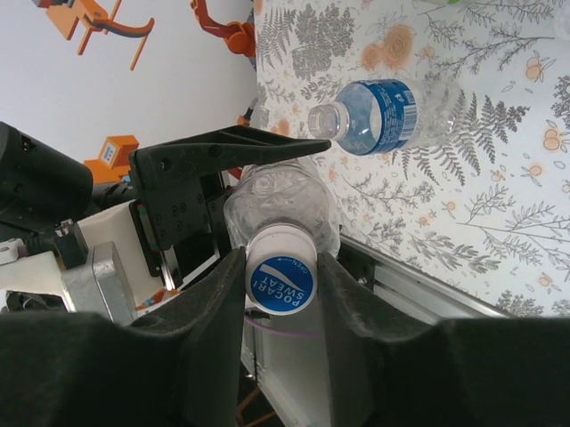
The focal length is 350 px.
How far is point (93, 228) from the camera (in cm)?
18.2
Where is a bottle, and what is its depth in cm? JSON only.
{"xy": [377, 116], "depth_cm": 28.1}
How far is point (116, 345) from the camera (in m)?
0.04
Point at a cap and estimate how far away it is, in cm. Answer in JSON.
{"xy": [281, 251], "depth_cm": 13.5}
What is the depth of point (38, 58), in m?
0.57
